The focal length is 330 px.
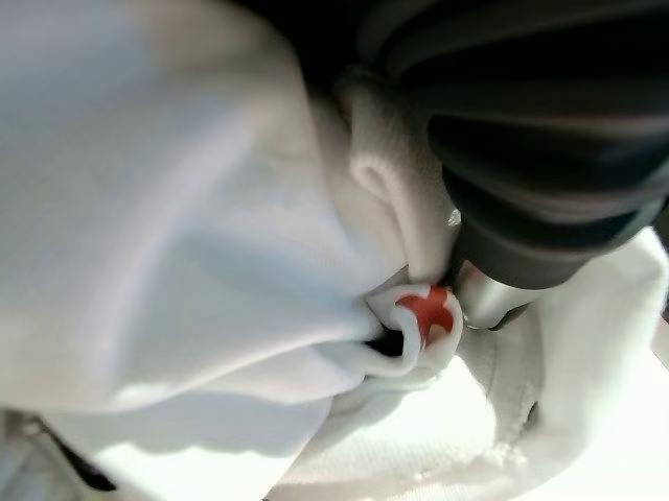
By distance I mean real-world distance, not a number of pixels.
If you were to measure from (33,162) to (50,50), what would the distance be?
2.4 centimetres

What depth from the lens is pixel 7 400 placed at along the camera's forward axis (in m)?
0.081

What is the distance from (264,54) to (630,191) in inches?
3.11

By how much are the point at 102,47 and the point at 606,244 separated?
0.113 meters

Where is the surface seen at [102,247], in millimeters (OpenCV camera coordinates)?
(-55, -5, 76)

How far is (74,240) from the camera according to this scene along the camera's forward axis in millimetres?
75

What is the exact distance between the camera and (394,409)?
0.083 m

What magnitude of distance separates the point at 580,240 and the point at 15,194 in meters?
0.118

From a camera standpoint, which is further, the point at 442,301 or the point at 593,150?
the point at 442,301

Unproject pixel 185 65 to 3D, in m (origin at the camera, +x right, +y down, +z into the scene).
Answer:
(-0.036, -0.047, 0.075)

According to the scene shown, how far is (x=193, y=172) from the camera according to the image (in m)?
0.077

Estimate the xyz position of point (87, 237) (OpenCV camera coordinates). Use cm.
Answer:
(-5.8, -0.7, 7.5)

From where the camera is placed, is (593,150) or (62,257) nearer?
(593,150)

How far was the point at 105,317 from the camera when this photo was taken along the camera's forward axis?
79 mm

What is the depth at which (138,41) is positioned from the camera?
0.072 m

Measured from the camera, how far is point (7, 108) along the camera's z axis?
0.221ft

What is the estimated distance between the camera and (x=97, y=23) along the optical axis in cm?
6.9

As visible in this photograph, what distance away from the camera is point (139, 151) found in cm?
7.4

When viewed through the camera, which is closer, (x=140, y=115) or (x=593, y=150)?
(x=593, y=150)

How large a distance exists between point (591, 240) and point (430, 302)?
1.34 inches

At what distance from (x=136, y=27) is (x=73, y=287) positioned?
60 mm
